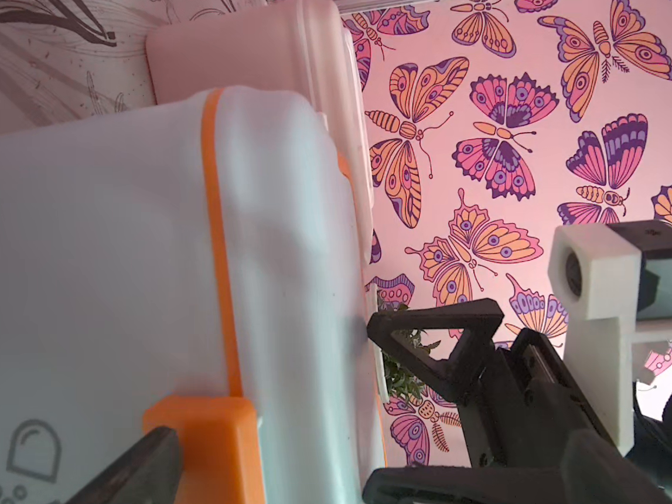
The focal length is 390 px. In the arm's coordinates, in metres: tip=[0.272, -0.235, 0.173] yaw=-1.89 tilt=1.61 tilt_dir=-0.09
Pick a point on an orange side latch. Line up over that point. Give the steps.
Orange side latch: pixel (210, 486)
Going straight down, the gripper lands at: (239, 472)
Gap right in the image ≈ 0.001 m
Gap up in the image ≈ -0.001 m
Image right, in the arm's axes = (cos(yaw), sin(yaw)) = (cos(-1.89), sin(-1.89)) = (-0.314, -0.949)
Image up, in the arm's axes = (-sin(yaw), cos(yaw)) = (0.949, -0.314)
Move = gap right · image right + gap up · image up = 0.001 · (-0.314, -0.949) + (-0.001) · (0.949, -0.314) = (-0.001, -0.001) m
Target = tip + move = (0.272, -0.235) + (-0.001, -0.001) = (0.271, -0.236) m
Distance to move = √((-0.001)² + (-0.001)²) = 0.001 m
Lined up before moving (within 0.02 m)? 0.001 < 0.02, so yes
